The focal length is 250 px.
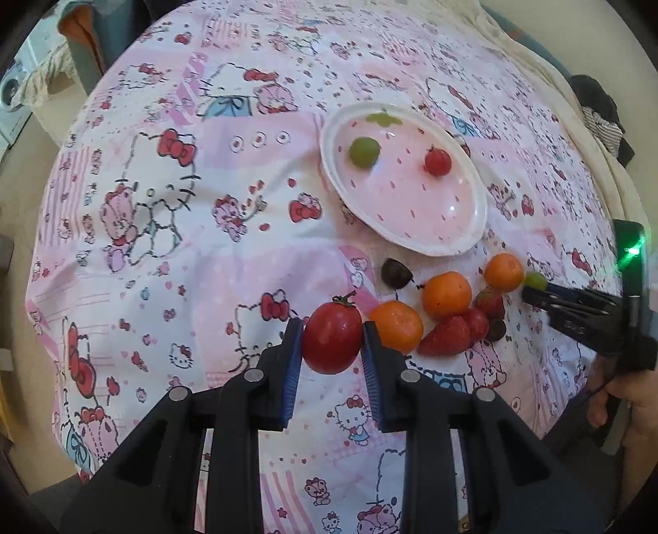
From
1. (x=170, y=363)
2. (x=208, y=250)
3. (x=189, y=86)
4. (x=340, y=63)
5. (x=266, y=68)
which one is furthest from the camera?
(x=340, y=63)

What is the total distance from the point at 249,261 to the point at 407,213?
0.518ft

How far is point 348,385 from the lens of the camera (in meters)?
0.17

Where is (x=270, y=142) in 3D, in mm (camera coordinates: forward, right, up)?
(215, -57, 115)

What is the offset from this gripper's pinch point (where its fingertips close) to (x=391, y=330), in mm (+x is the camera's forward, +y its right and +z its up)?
(40, 43, -12)

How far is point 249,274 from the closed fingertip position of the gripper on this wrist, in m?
0.08

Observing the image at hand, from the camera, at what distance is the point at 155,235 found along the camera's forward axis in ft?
0.57

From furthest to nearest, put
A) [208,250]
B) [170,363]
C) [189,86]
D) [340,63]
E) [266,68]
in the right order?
[340,63] → [266,68] → [189,86] → [208,250] → [170,363]

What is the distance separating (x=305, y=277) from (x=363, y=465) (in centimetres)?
14.6

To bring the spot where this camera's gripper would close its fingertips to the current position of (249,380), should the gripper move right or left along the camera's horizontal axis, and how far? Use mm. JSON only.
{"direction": "left", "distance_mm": 26}

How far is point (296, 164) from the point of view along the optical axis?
21.9 cm

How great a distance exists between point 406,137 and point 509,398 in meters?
0.31

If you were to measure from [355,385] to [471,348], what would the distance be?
0.11 m

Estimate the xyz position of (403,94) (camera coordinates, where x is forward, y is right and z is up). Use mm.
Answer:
(290, 103, 241)

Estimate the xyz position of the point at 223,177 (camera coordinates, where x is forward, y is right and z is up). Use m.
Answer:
(0.199, -0.095, 0.076)

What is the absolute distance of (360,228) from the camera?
0.22 meters

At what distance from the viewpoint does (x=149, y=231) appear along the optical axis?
0.17 meters

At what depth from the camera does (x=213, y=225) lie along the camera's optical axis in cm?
18.9

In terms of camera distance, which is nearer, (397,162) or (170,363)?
(170,363)

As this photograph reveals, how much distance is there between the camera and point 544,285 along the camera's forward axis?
0.672 ft

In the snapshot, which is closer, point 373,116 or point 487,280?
point 487,280

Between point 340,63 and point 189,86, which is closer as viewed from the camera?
point 189,86

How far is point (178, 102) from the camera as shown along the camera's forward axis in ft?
0.62

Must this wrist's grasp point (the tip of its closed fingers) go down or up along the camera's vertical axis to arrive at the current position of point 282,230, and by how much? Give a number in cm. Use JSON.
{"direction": "up", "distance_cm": 6.1}

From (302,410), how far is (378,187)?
0.695 feet

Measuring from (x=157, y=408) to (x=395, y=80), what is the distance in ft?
1.42

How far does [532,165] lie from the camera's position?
0.31 meters
